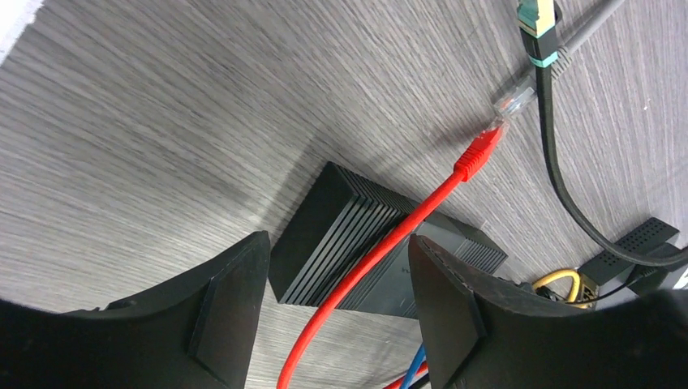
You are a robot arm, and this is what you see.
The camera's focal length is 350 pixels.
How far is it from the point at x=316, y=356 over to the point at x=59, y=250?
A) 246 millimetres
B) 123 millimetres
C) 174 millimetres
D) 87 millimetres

C

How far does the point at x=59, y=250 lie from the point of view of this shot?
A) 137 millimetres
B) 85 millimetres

A

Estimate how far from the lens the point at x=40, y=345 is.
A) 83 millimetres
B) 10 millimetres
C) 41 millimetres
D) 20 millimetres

C

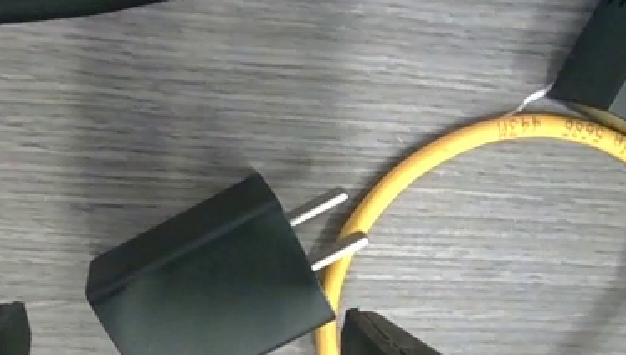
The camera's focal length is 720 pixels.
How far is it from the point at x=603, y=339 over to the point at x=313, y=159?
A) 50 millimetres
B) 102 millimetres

B

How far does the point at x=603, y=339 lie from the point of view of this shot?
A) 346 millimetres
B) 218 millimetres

B

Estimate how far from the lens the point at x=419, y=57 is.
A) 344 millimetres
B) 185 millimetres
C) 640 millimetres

B

